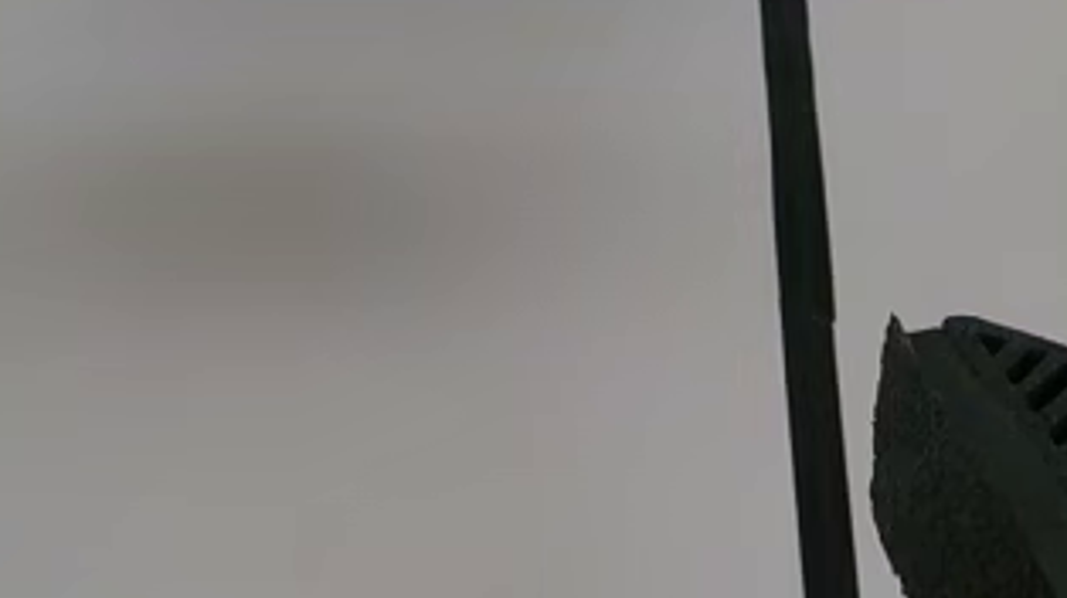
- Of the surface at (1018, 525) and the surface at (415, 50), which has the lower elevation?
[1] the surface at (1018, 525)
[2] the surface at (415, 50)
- 2
